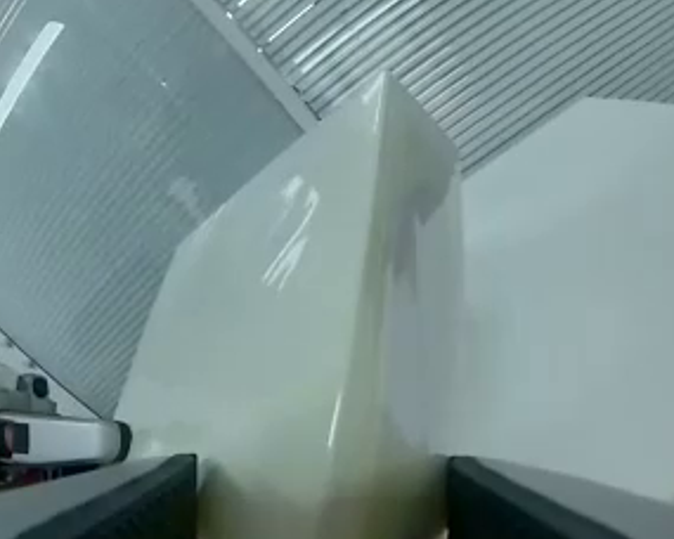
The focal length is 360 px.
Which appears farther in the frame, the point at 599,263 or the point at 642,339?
the point at 599,263

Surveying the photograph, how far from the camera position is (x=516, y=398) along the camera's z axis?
0.258 meters

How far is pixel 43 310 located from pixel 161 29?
0.759 m

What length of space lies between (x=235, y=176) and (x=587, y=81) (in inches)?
29.16

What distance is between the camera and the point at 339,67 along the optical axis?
595 millimetres

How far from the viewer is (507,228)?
1.442 feet

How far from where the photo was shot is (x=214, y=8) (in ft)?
1.733

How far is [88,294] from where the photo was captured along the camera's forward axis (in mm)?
766

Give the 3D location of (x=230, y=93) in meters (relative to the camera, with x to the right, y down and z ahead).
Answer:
(-0.193, -0.323, 0.601)

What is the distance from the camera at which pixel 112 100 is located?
1.924ft

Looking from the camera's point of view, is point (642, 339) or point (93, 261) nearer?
point (642, 339)

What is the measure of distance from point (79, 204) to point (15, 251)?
26.4 cm

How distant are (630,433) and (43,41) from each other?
101.1cm

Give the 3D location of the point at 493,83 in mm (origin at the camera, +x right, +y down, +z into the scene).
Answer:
(298, -353, 610)

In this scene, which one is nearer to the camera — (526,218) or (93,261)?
(526,218)

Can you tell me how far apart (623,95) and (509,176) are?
0.407m

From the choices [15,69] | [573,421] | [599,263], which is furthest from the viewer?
[15,69]

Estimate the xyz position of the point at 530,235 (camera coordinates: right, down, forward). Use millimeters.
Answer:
(231, -41, 398)

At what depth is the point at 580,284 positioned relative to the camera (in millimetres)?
296

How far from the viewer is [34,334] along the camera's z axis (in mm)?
816

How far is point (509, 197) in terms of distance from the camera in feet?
1.603

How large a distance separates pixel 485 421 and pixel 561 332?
0.100 m

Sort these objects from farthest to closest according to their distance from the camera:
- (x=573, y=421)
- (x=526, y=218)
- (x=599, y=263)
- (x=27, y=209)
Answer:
(x=27, y=209), (x=526, y=218), (x=599, y=263), (x=573, y=421)
